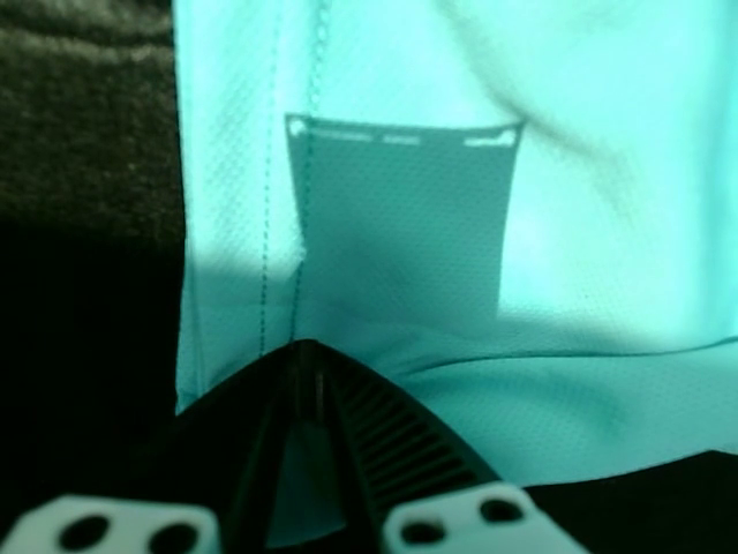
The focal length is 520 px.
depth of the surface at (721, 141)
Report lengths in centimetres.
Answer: 12.0
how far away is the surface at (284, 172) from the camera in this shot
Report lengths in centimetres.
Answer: 11.0
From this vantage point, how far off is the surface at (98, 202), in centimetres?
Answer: 11.1
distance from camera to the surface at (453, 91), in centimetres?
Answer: 10.9
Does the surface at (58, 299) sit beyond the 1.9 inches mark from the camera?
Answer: Yep
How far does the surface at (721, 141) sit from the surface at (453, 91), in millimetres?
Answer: 64
